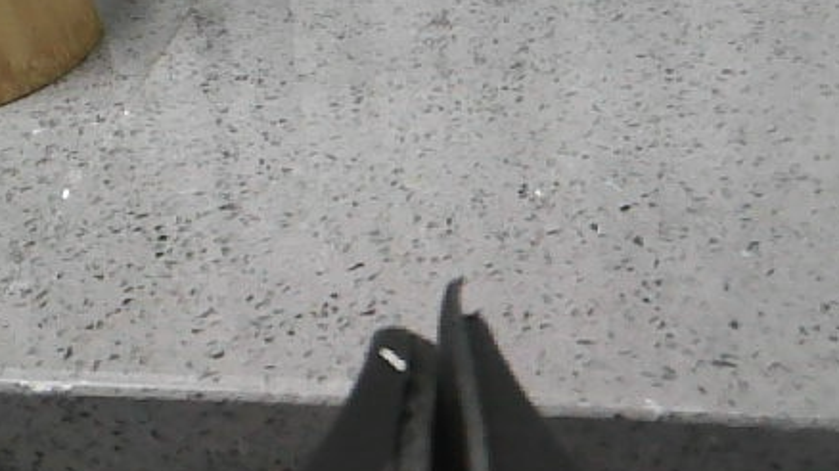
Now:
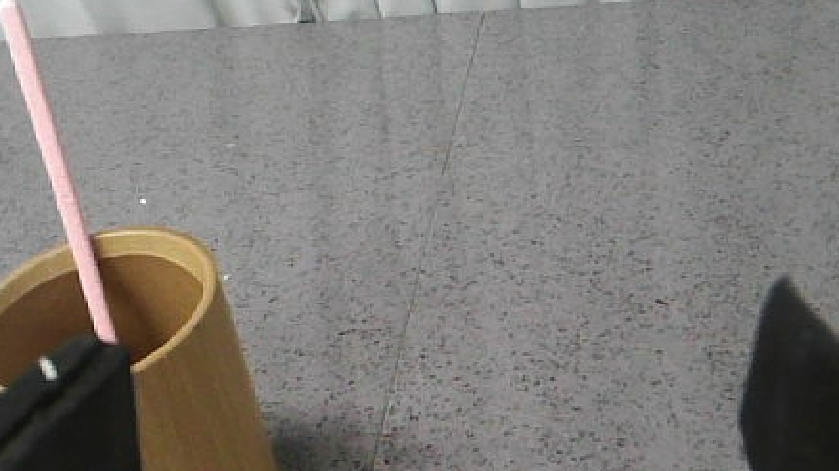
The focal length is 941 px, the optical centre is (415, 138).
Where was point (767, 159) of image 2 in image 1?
out of view
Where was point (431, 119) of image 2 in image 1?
out of view
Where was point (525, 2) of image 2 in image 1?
out of view
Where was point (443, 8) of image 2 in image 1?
out of view
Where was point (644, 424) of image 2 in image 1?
out of view
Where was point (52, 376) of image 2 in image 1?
on the gripper
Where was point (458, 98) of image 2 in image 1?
out of view
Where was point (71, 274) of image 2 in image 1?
out of view
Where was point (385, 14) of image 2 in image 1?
out of view
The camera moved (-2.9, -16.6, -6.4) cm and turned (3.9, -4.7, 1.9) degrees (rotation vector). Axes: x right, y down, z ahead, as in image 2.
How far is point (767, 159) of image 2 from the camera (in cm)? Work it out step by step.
Match in image 1: out of view, so can't triangulate
Estimated depth ~ 54.6 cm
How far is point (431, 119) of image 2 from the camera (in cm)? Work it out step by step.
Match in image 1: out of view, so can't triangulate
Estimated depth ~ 64.1 cm
